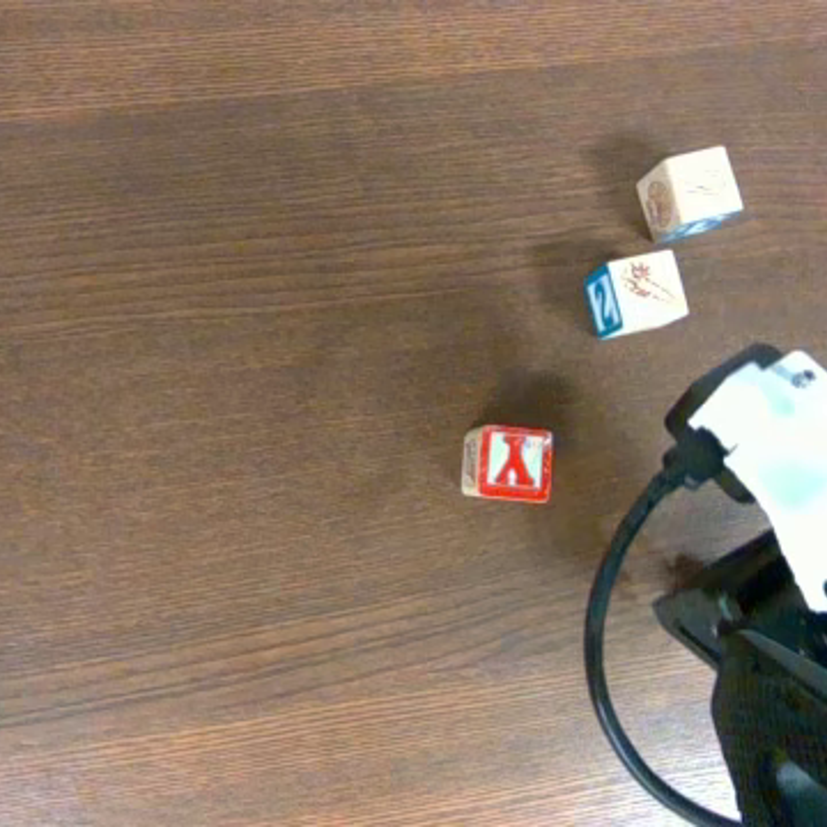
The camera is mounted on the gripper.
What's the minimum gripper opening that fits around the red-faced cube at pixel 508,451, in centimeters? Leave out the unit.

3.5

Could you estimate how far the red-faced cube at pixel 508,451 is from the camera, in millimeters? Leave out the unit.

312

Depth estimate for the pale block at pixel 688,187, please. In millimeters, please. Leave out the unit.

329

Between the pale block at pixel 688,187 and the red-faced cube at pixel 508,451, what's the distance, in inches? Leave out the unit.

5.7

